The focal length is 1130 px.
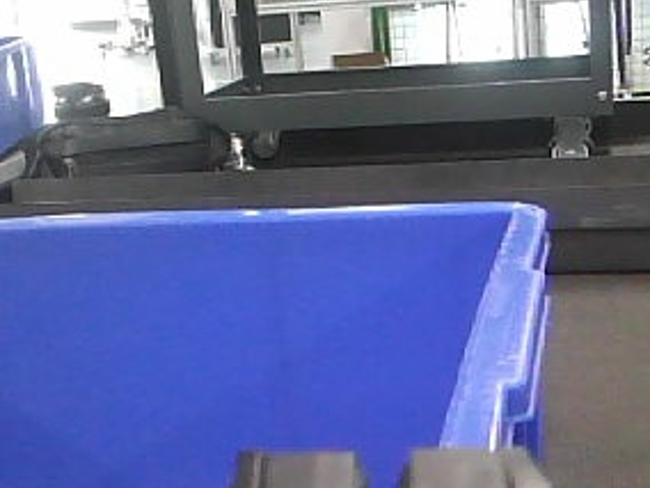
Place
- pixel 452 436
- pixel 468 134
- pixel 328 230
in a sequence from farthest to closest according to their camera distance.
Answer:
1. pixel 468 134
2. pixel 328 230
3. pixel 452 436

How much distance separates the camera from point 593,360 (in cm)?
80.1

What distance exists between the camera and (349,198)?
125.8 centimetres

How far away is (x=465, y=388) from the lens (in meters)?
0.367

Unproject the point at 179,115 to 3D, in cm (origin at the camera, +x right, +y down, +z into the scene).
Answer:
(-22.1, -19.5, 173.4)

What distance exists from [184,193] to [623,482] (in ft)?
2.504

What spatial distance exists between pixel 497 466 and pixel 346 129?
5.809ft

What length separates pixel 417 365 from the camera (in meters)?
0.599

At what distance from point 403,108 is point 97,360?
1.154m

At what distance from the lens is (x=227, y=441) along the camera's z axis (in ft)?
2.080

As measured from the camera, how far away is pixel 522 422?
1.195 feet

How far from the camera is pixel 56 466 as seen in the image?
2.179 feet

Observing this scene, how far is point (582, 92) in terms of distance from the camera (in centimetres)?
166.5

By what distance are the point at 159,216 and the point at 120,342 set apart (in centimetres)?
7.5

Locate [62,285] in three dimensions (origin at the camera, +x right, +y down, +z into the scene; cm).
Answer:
(-14.4, 2.3, 63.1)

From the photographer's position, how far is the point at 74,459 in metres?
0.660

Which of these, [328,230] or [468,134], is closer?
[328,230]

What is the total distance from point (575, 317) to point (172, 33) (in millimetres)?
1123

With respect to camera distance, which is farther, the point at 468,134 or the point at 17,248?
the point at 468,134

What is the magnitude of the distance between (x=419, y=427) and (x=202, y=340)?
4.99 inches

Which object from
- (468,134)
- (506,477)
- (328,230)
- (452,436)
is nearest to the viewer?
(506,477)

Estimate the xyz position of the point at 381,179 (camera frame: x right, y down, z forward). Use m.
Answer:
(0.063, -0.071, 1.268)
